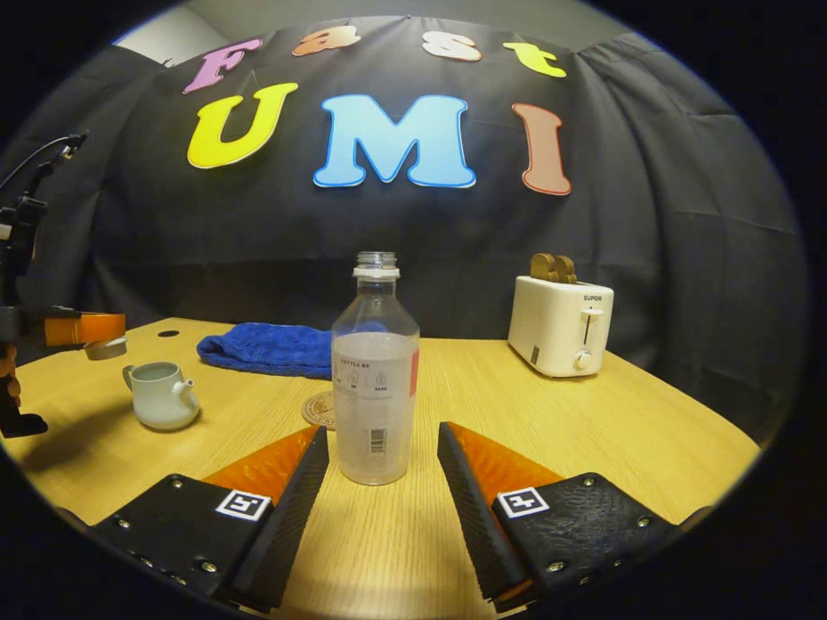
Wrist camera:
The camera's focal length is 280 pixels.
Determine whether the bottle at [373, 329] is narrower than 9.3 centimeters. yes
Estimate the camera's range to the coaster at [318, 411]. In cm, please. 31.1 centimeters or so.
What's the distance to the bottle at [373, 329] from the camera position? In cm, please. Roughly 15.9 centimeters.
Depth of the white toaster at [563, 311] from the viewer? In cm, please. It's 35.2 centimeters away.
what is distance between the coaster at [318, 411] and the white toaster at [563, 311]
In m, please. Around 0.363 meters.
